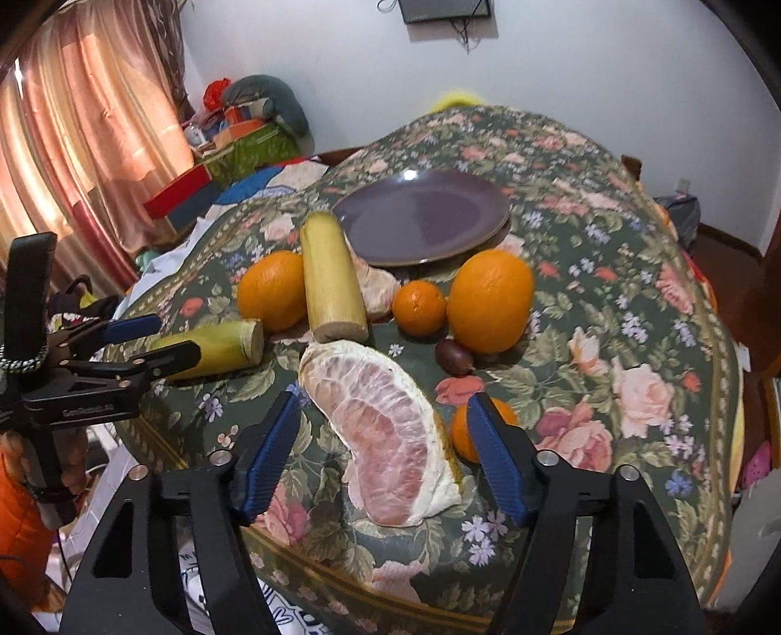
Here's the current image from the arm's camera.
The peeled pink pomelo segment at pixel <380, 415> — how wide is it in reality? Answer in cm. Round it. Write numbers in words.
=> five centimetres
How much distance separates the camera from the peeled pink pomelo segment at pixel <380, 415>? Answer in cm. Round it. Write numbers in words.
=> fifteen centimetres
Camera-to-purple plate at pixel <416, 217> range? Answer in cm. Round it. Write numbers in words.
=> thirty-one centimetres
